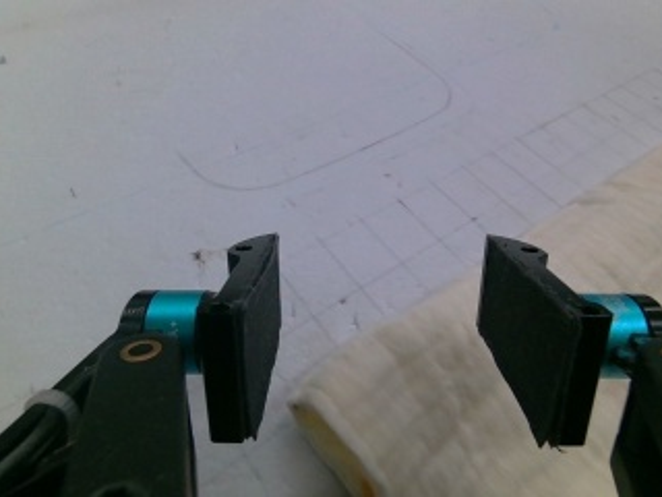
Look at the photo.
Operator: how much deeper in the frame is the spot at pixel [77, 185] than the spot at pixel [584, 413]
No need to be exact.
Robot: About 101 mm.
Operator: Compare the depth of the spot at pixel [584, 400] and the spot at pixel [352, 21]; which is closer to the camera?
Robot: Closer: the spot at pixel [584, 400]
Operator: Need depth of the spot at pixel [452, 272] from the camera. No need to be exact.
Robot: The camera is 165 mm from the spot at pixel [452, 272].
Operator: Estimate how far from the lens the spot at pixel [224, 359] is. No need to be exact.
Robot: Roughly 73 mm.
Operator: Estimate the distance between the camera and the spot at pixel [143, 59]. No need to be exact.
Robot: Approximately 229 mm.
